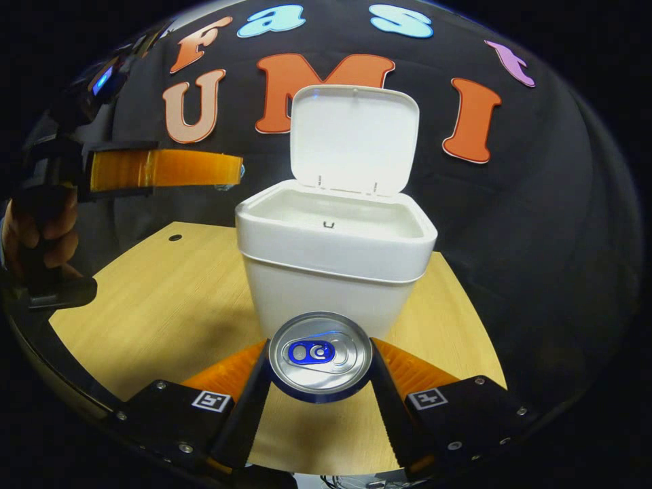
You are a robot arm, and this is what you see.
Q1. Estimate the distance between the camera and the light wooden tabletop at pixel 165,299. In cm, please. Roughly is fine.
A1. ~41 cm

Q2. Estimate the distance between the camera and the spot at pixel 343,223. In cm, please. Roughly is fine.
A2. ~36 cm

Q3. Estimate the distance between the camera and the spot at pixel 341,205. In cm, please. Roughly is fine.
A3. ~33 cm

